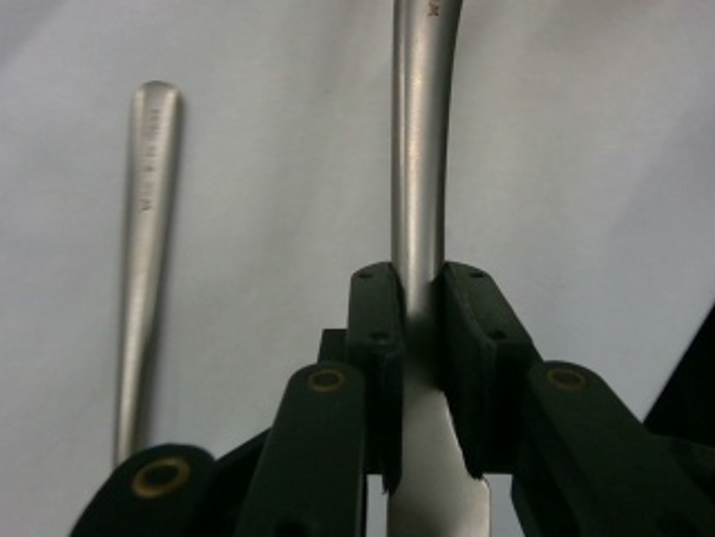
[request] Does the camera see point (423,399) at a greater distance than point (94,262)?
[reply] No.
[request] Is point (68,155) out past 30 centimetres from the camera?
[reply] No.
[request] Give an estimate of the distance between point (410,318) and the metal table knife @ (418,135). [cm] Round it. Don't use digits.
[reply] Three centimetres.
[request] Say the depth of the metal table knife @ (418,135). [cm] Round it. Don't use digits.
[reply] Nine centimetres.
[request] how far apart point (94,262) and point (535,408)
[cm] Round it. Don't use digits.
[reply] Twelve centimetres.
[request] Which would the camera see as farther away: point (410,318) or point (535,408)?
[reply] Point (410,318).
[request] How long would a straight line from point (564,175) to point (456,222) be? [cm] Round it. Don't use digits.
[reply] Four centimetres.
